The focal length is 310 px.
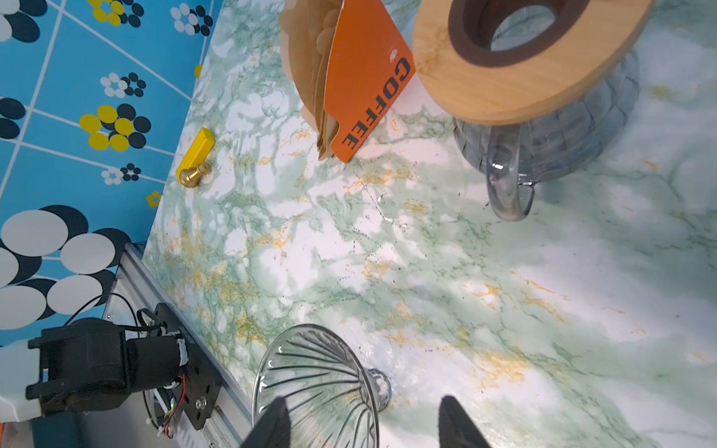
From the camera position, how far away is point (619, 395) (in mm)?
174

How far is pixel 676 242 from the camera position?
0.566ft

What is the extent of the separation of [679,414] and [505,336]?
0.294ft

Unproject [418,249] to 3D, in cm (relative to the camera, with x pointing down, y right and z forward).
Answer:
(2.1, 5.2, 26.3)

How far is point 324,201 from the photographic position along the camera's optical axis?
0.336m

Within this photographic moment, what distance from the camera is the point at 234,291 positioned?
1.319 feet

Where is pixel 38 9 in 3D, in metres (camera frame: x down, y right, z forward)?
(-0.288, -0.463, 0.467)

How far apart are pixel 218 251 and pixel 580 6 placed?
439 millimetres

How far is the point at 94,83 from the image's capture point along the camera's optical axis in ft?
1.748

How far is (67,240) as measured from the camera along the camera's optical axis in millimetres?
567

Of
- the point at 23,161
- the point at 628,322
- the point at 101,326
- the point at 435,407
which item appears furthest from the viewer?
the point at 23,161

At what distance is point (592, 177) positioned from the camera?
0.662ft

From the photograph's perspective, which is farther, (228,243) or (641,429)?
(228,243)

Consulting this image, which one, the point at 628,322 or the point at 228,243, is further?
the point at 228,243

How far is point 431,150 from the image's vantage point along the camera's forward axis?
0.272 metres

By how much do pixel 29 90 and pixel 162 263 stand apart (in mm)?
303

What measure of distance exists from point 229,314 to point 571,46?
16.23 inches
